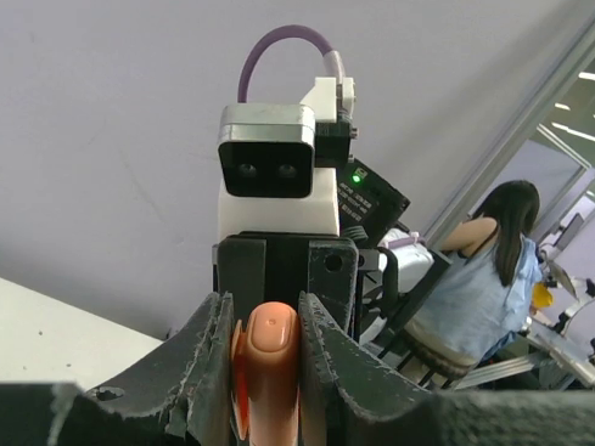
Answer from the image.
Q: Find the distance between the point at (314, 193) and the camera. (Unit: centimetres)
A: 23.0 centimetres.
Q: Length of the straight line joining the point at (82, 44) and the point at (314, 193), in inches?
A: 20.0 inches.
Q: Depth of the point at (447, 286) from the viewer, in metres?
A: 1.808 metres.
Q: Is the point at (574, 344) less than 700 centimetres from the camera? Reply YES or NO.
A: YES.
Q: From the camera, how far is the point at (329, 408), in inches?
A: 2.6 inches.
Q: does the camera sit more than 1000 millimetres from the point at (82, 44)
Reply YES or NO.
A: NO.
